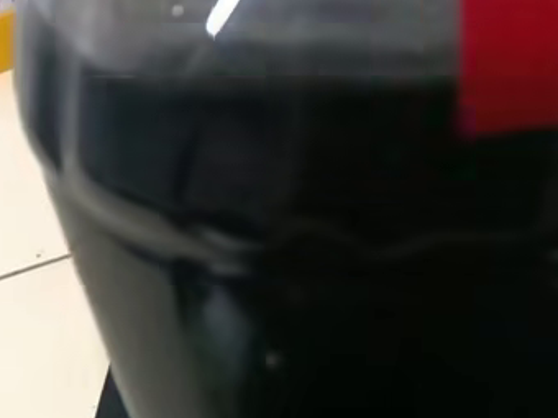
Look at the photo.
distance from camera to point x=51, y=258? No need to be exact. about 24cm
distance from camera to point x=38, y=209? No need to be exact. about 27cm
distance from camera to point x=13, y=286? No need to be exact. about 23cm
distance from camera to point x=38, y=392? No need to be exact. about 19cm
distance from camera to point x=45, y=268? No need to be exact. about 24cm
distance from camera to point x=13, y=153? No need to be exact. about 32cm
